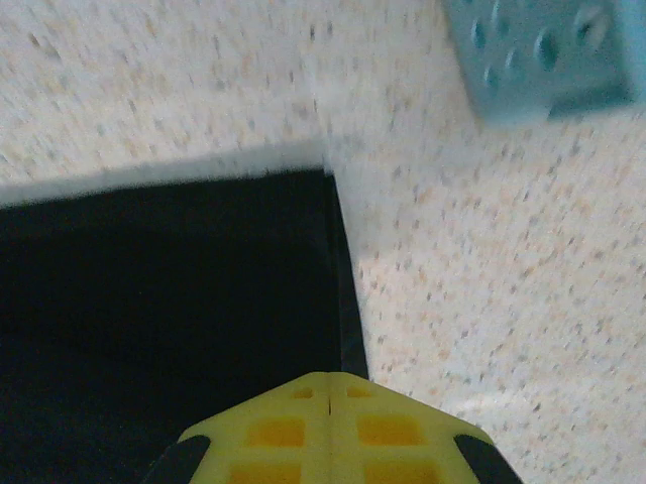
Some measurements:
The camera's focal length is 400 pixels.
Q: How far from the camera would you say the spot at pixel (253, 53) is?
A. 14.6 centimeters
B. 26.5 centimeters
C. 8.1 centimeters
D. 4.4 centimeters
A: A
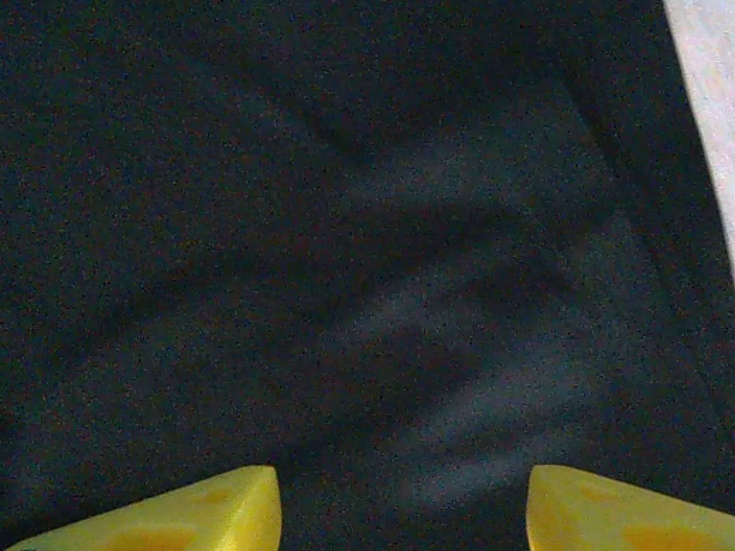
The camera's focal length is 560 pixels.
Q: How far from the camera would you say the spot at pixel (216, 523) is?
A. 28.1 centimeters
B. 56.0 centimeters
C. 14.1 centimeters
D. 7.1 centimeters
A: D
